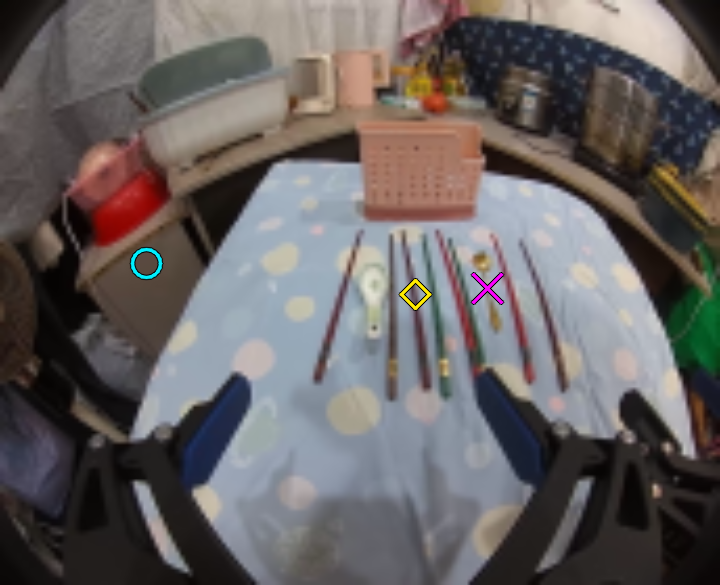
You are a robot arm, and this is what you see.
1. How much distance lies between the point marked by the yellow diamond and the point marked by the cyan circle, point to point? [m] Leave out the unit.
0.631
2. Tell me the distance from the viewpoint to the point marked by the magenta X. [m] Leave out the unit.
0.317
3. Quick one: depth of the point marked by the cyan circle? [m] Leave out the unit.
0.529
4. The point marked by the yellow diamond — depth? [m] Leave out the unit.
0.315
